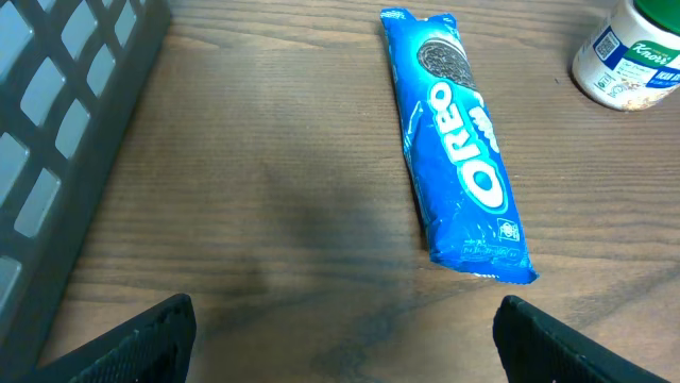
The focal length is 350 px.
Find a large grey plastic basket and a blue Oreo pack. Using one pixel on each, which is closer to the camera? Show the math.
Large grey plastic basket: pixel (79, 44), depth ≈ 14.6 cm
Blue Oreo pack: pixel (452, 153), depth ≈ 19.2 cm
Compare the depths: 14.6 < 19.2
Closer: large grey plastic basket
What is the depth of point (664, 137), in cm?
24.4
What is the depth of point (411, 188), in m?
0.210
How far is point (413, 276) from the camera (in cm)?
18.5
